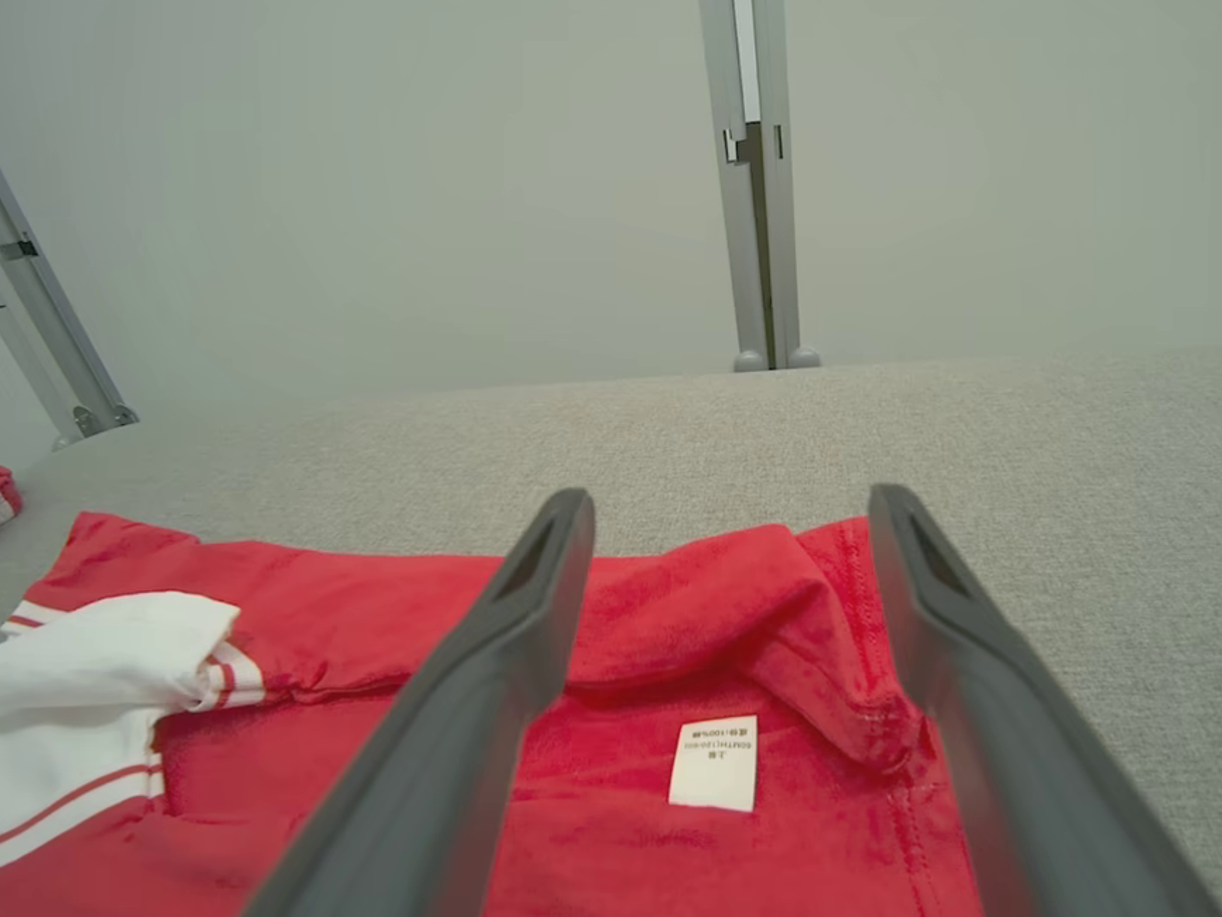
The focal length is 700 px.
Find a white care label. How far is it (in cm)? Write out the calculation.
Position in the image: (715, 747)
Edges: (711, 806), (716, 719)
Size in pixels = √((716 − 711)² + (806 − 719)²) = 87 px
Actual size ≈ 2.8 cm
Distance = focal length × actual size / size in pixels = 700 × 2.8 / 87 = 22.5 cm
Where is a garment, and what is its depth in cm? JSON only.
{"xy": [728, 624], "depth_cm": 23.4}
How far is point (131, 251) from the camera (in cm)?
94.2
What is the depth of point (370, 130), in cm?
82.8
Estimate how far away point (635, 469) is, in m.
0.396
